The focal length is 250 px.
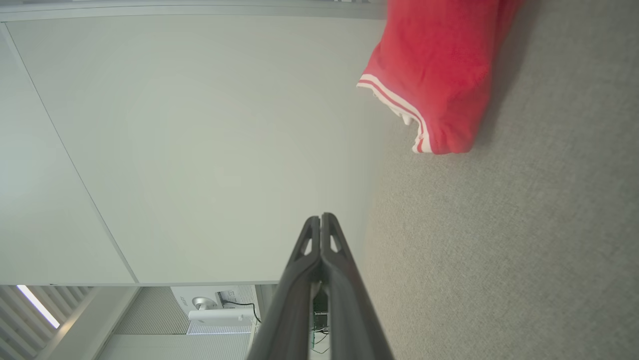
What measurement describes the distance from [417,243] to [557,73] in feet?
0.65

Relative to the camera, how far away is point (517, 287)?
15.1 centimetres

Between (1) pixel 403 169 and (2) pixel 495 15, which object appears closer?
(2) pixel 495 15

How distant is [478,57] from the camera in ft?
0.48

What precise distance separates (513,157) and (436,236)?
0.11m

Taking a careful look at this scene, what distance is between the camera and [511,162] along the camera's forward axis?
15.5cm

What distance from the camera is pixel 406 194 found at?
30.3cm

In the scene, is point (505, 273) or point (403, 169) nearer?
point (505, 273)

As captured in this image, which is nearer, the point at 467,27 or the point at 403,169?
the point at 467,27

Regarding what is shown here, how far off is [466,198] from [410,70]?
0.11 meters

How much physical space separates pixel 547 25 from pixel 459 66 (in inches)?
1.81

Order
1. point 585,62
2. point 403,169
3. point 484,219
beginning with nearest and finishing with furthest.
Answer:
point 585,62 → point 484,219 → point 403,169

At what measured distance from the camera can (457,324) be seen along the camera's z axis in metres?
0.21

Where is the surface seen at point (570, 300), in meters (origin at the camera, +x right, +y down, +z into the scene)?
(0.130, 0.063, 0.121)

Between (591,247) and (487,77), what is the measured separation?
0.349 ft

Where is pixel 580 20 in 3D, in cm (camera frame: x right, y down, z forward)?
(12.5, -7.5, 11.0)

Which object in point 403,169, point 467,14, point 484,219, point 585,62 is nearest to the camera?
point 585,62

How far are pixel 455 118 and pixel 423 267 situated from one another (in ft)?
0.55

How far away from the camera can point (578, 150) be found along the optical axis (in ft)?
0.38

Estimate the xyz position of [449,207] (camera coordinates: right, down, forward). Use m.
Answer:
(0.114, 0.025, 0.215)

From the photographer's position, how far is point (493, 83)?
0.546ft

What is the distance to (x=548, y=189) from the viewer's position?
0.13 metres

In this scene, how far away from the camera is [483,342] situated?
178 mm
